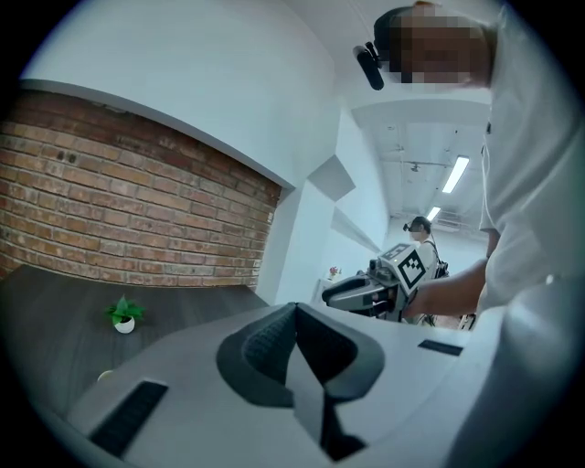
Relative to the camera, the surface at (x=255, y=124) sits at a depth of 531 mm.
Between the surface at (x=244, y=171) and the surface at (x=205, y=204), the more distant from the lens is the surface at (x=244, y=171).
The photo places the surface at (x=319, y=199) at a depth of 900 mm.
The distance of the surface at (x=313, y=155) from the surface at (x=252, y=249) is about 675 mm.
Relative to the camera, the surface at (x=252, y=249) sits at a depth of 821 mm.
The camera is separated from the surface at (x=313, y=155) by 750 mm.
